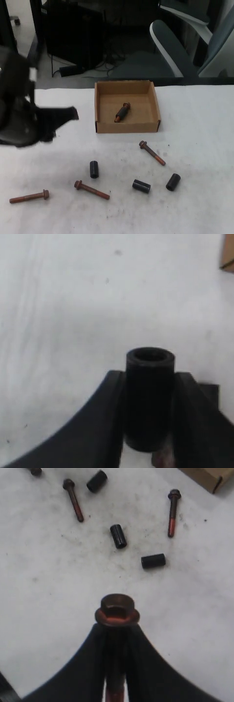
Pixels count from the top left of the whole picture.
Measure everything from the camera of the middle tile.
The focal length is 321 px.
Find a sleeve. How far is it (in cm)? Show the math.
Pixel: (150, 364)
Endpoints: (146, 452), (151, 348)
Size in pixels = √((151 - 146)² + (452 - 348)²) = 104 px
Physical size ≈ 3.5 cm
Depth = focal length × physical size / size in pixels = 321 × 3.5 / 104 = 10.8 cm
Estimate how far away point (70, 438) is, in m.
0.073
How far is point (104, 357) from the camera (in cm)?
23.7
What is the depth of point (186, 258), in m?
0.271
